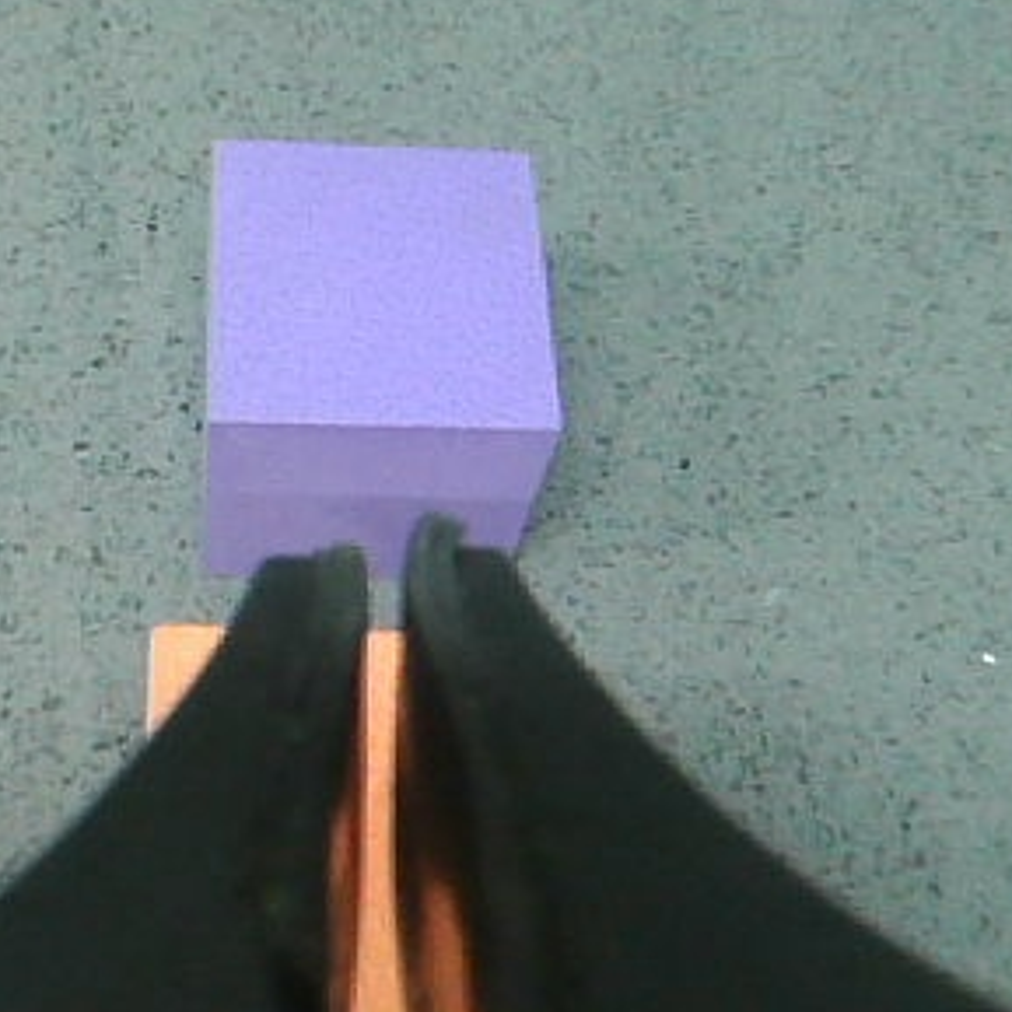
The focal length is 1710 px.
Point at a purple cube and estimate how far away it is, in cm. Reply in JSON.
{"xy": [383, 358], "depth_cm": 29.3}
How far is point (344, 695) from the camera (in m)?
0.097
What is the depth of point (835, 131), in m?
0.415
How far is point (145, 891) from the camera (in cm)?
7.4
